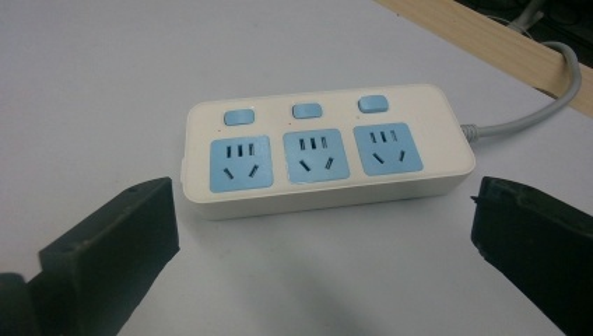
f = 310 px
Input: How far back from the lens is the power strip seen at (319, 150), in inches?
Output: 6.9 in.
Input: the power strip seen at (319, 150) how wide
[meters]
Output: 0.074 m.
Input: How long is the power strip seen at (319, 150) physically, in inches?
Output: 6.5 in.
